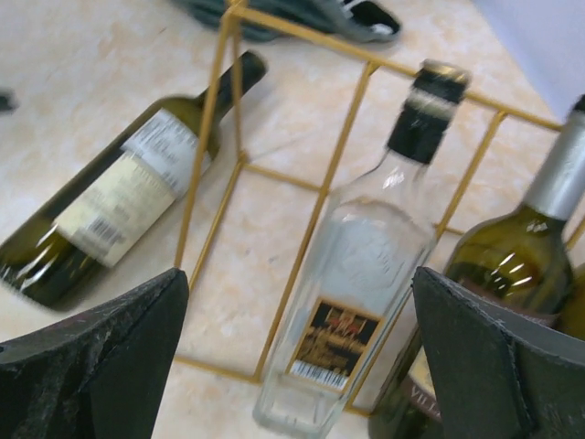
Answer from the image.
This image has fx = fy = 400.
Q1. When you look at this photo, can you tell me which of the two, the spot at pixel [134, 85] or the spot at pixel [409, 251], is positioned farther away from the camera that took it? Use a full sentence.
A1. Between the spot at pixel [409, 251] and the spot at pixel [134, 85], the one that lies farther from the camera is the spot at pixel [134, 85].

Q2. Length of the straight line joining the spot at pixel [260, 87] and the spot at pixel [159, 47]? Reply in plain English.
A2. Straight-line distance, the spot at pixel [260, 87] to the spot at pixel [159, 47]: 121mm.

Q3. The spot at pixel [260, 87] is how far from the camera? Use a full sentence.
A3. Relative to the camera, the spot at pixel [260, 87] sits at a depth of 442mm.

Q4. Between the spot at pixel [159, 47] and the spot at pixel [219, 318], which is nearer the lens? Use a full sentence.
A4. The nearer to the camera, of the spot at pixel [219, 318] and the spot at pixel [159, 47], is the spot at pixel [219, 318].

